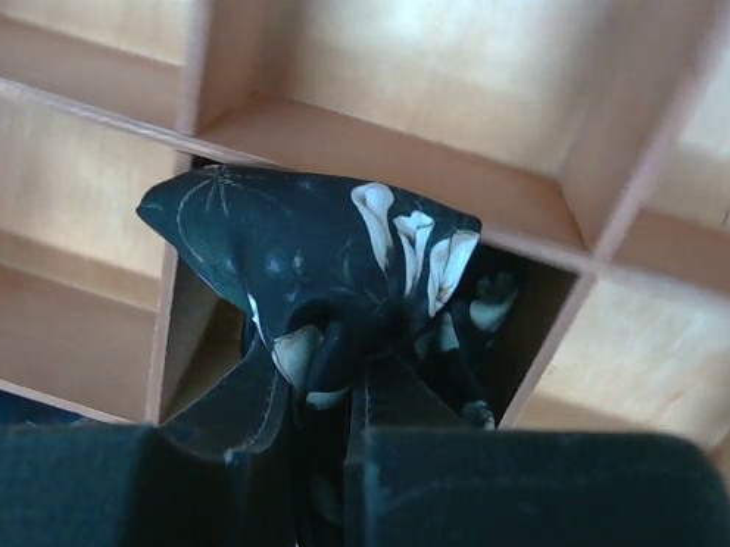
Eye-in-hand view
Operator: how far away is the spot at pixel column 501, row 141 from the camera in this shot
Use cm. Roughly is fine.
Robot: 15 cm
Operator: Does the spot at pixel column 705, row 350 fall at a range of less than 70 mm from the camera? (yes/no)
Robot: no
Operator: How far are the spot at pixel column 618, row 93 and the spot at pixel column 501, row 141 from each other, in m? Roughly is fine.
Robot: 0.03 m
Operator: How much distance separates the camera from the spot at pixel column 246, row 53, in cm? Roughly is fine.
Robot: 13 cm
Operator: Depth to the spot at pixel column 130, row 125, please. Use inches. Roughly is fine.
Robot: 4 in
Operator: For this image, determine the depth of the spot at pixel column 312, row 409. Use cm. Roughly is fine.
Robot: 10 cm
